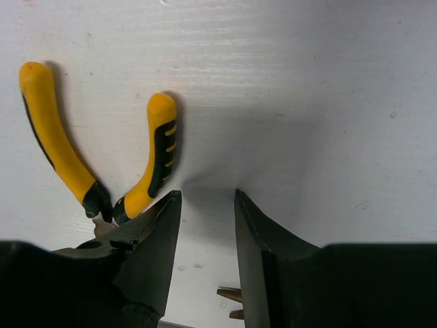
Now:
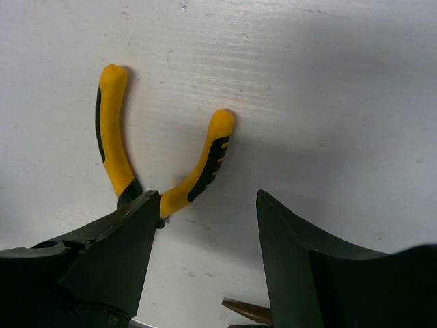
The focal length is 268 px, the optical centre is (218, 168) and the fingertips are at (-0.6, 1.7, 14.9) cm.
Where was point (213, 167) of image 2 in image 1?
[164, 158]
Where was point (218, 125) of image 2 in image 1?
[155, 112]
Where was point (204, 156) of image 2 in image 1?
[152, 148]
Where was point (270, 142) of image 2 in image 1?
[223, 120]
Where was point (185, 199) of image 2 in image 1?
[147, 197]
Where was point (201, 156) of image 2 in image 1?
[150, 148]
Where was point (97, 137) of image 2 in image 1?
[40, 145]
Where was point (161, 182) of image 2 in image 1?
[123, 181]
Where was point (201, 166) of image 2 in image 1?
[152, 159]
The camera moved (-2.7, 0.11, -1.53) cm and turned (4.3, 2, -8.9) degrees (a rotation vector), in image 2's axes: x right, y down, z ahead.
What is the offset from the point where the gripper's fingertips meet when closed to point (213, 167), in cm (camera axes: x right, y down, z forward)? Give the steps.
In image 1: (164, 158)
Lens distortion: small
Corrected for the turn = (164, 158) rotated by (-4.3, -2, 8.9) degrees = (155, 169)
Shift in x = 155 - 213 = -58 px
Pixels from centre = 155 - 218 = -63 px
Depth = (focal length * move right - pixels from centre * move ahead) / shift = (268 * (-2.7) - (-63) * (-1.53)) / (-58) = (-723.6 - 96.39) / (-58) = -819.99 / (-58) = 14.1 cm
Right of the camera = (x - centre x) * depth / focal length = (213 - 218) * 14.1 / 268 = -0.3 cm
Down from the camera = (y - centre y) * depth / focal length = (167 - 168) * 14.1 / 268 = -0.1 cm
Offset = (right, down, depth) - fingertips = (-0.3, -0.1, 14.1) - (-0.6, 1.7, 14.9) = (0.3, -1.8, -0.8) cm
Between the fingers? maybe
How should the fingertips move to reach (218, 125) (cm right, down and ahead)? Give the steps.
In image 1: (155, 112)
Lens distortion: small
Corrected for the turn = (155, 112) rotated by (-4.3, -2, 8.9) degrees = (154, 123)
Shift in x = 154 - 218 = -64 px
Pixels from centre = 154 - 218 = -64 px
Depth = (focal length * move right - pixels from centre * move ahead) / shift = (268 * (-2.7) - (-64) * (-1.53)) / (-64) = (-723.6 - 97.92) / (-64) = -821.52 / (-64) = 12.8 cm
Right of the camera = (x - centre x) * depth / focal length = (218 - 218) * 12.8 / 268 = 0.0 cm
Down from the camera = (y - centre y) * depth / focal length = (125 - 168) * 12.8 / 268 = -2.1 cm
Offset = (right, down, depth) - fingertips = (0.0, -2.1, 12.8) - (-0.6, 1.7, 14.9) = (0.6, -3.8, -2.1) cm
Between the fingers? no
